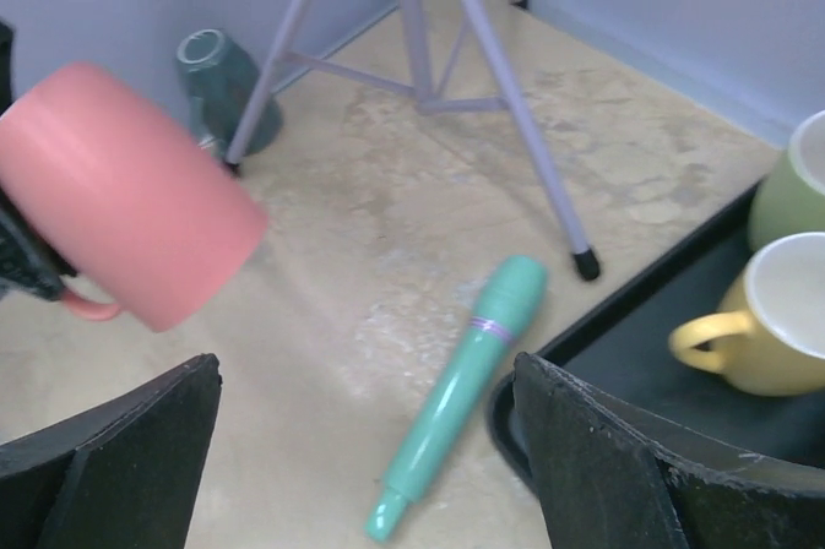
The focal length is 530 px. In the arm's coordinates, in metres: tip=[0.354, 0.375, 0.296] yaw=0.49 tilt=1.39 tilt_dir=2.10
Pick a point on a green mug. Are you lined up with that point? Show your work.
Green mug: pixel (818, 190)
Spot straight below the gripper: (454, 545)
Error right in the image ≈ 0.246 m
Error up in the image ≈ 0.169 m
Image right, in the arm's axes = (cos(yaw), sin(yaw)) = (cos(0.49), sin(0.49)) = (0.882, 0.471)
Image up, in the arm's axes = (-sin(yaw), cos(yaw)) = (-0.471, 0.882)
Move = error right · image right + error up · image up = 0.246 · (0.882, 0.471) + 0.169 · (-0.471, 0.882) = (0.137, 0.265) m
New position = tip + move = (0.354, 0.375) + (0.137, 0.265) = (0.491, 0.640) m
Length of the move = √(0.137² + 0.265²) = 0.298 m
Lined up (within 0.02 m)? 0.298 ≥ 0.02, so no
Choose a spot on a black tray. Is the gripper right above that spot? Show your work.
Black tray: pixel (612, 349)
Spot straight below the gripper: (454, 545)
Error right in the image ≈ 0.132 m
Error up in the image ≈ 0.129 m
Image right, in the arm's axes = (cos(yaw), sin(yaw)) = (cos(0.49), sin(0.49)) = (0.882, 0.471)
Image up, in the arm's axes = (-sin(yaw), cos(yaw)) = (-0.471, 0.882)
Move = error right · image right + error up · image up = 0.132 · (0.882, 0.471) + 0.129 · (-0.471, 0.882) = (0.056, 0.176) m
New position = tip + move = (0.354, 0.375) + (0.056, 0.176) = (0.410, 0.551) m
Length of the move = √(0.056² + 0.176²) = 0.185 m
Lined up (within 0.02 m)? 0.185 ≥ 0.02, so no
